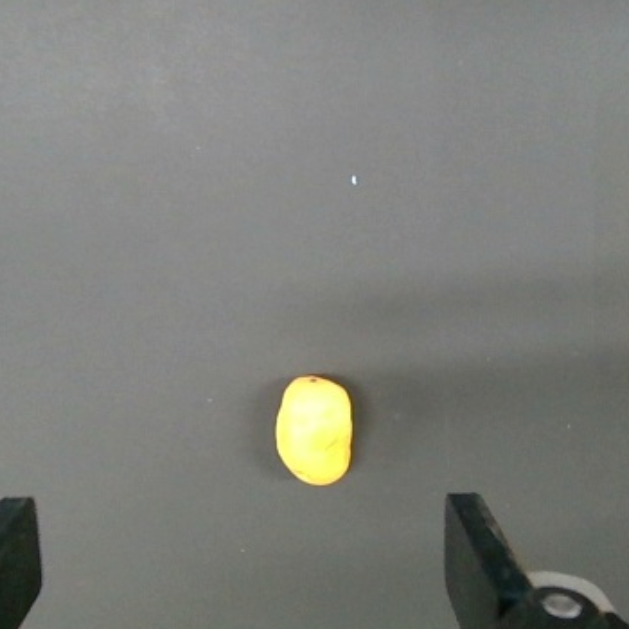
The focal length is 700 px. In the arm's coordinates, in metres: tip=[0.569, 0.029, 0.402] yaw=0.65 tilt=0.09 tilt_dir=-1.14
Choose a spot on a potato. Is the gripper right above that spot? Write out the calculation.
Potato: pixel (317, 428)
Spot straight below the gripper: (284, 266)
Gap right in the picture ~ 0.024 m
Gap up in the picture ~ -0.121 m
Picture right, in the arm's axes = (cos(yaw), sin(yaw)) = (cos(0.65), sin(0.65)) = (0.796, 0.605)
Picture up, in the arm's axes = (-sin(yaw), cos(yaw)) = (-0.605, 0.796)
Move = gap right * picture right + gap up * picture up = 0.024 * (0.796, 0.605) + (-0.121) * (-0.605, 0.796) = (0.092, -0.082) m
Target = tip + move = (0.569, 0.029) + (0.092, -0.082) = (0.661, -0.053) m
Length of the move = sqrt(0.092**2 + (-0.082)**2) = 0.123 m
Lined up (within 0.02 m)? 0.123 >= 0.02, so no
